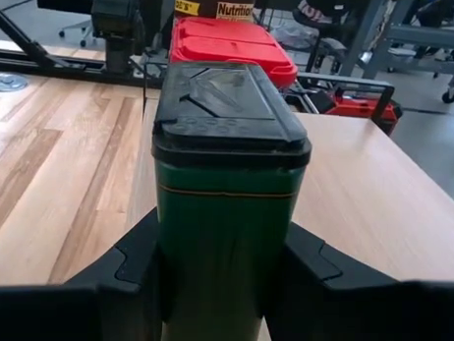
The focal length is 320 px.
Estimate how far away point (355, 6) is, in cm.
224.4
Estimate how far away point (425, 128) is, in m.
2.627
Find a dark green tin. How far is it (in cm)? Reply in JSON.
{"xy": [230, 174], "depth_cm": 6.2}
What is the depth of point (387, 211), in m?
0.184
